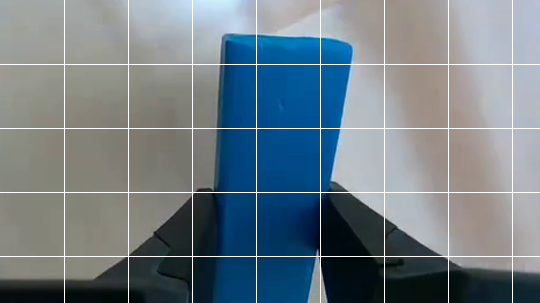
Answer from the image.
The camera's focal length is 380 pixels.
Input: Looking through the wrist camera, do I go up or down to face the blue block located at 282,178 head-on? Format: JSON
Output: {"value": "up"}
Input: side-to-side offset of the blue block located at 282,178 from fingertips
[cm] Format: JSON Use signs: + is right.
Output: {"right_cm": 0.5}
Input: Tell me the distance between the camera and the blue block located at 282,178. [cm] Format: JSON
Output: {"value_cm": 9.0}
